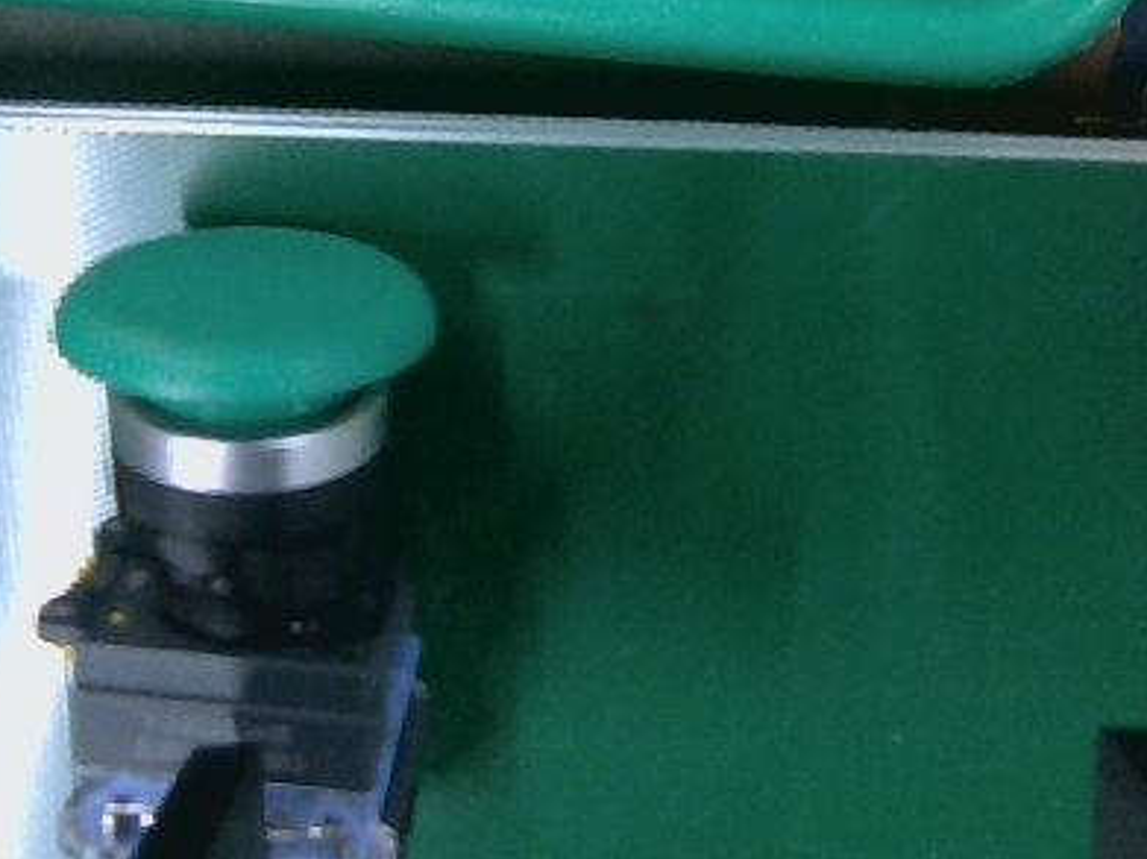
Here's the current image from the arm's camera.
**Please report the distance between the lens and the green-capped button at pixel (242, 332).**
~13.6 centimetres.

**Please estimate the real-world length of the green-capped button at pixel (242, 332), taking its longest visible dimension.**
~3.8 centimetres.

